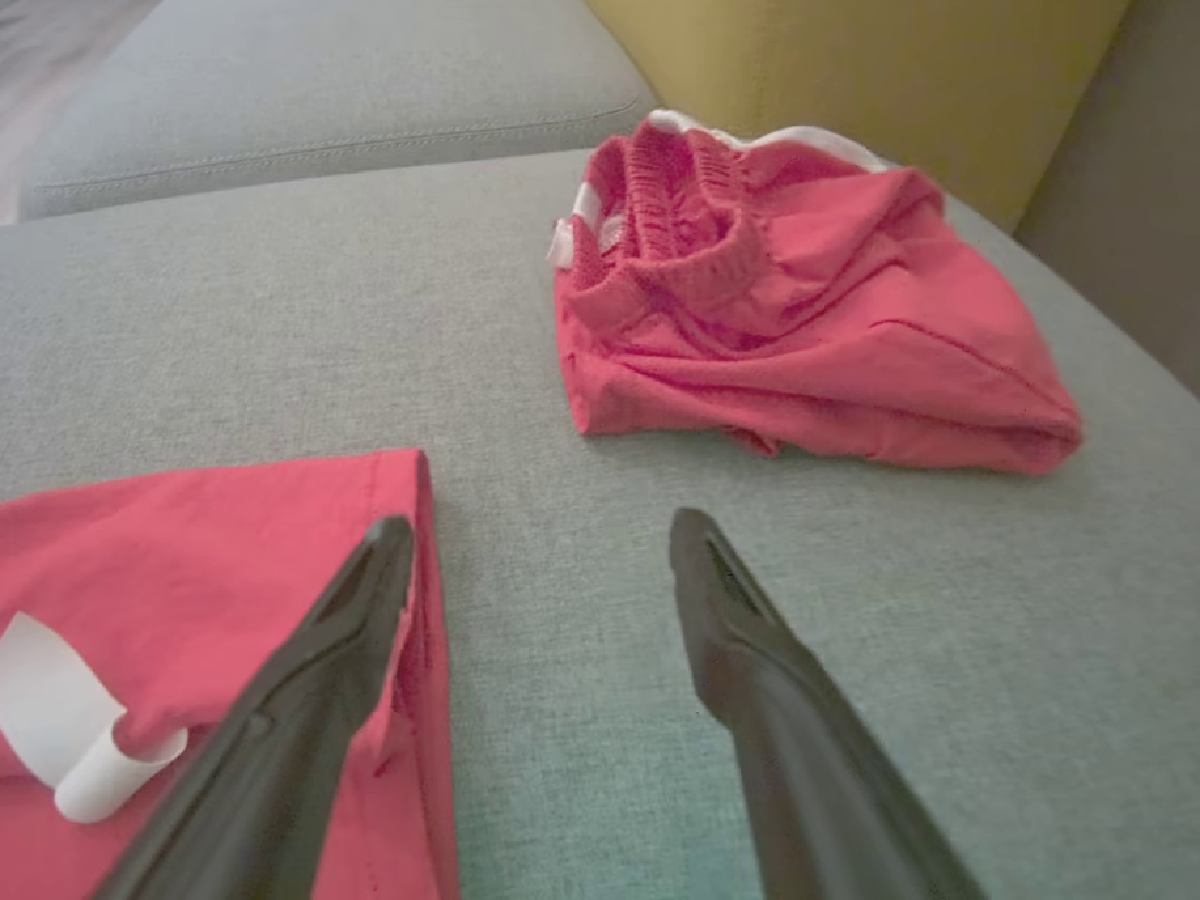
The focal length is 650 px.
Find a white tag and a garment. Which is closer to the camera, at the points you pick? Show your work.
White tag: pixel (51, 705), depth ≈ 13.9 cm
Garment: pixel (784, 313), depth ≈ 19.2 cm
Comparison: 13.9 < 19.2
Closer to the camera: white tag
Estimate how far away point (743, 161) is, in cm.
21.5
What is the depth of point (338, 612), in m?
0.085
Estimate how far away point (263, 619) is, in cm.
14.7
